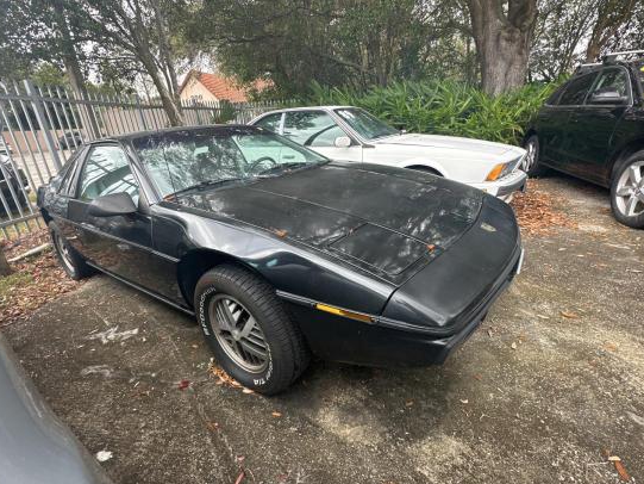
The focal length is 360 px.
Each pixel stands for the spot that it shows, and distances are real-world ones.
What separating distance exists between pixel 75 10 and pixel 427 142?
7.81 metres

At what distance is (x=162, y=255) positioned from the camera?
222cm

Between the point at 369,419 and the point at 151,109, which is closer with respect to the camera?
the point at 369,419

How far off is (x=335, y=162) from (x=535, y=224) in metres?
2.81

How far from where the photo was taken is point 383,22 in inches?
409

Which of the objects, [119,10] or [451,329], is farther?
[119,10]

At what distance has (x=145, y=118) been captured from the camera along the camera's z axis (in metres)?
7.87

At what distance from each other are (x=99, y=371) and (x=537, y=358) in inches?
111

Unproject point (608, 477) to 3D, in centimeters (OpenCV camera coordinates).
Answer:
(123, 101, 159)

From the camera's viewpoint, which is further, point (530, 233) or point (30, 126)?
point (30, 126)

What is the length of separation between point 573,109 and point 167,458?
6.13 m

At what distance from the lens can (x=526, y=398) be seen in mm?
1977

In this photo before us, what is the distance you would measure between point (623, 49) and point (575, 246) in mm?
13544

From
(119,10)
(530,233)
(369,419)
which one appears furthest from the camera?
(119,10)

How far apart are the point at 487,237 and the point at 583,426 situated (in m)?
1.02

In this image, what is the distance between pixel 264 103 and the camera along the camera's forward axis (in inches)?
521

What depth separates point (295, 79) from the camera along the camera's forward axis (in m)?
13.0

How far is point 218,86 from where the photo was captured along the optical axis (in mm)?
30687

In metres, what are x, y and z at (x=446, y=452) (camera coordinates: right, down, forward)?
(0.58, 0.98, 1.71)

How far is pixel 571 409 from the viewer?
1903 millimetres

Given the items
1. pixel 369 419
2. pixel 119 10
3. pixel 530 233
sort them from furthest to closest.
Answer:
pixel 119 10
pixel 530 233
pixel 369 419

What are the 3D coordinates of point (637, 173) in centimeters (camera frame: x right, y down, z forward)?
(339, -74, 401)

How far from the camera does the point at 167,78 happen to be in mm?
8871
